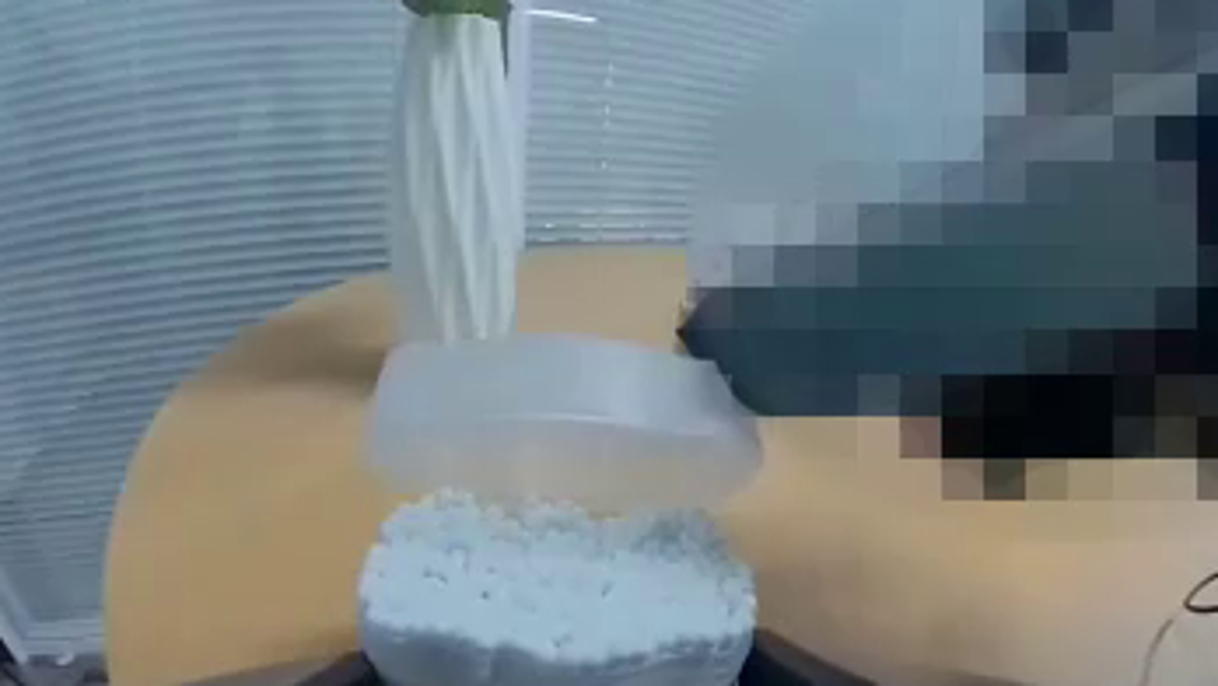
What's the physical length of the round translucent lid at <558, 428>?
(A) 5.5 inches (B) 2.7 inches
(B) 2.7 inches

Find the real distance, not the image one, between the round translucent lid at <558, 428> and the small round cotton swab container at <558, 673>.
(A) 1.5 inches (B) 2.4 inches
(A) 1.5 inches

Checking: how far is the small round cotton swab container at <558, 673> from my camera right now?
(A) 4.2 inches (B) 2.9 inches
(B) 2.9 inches

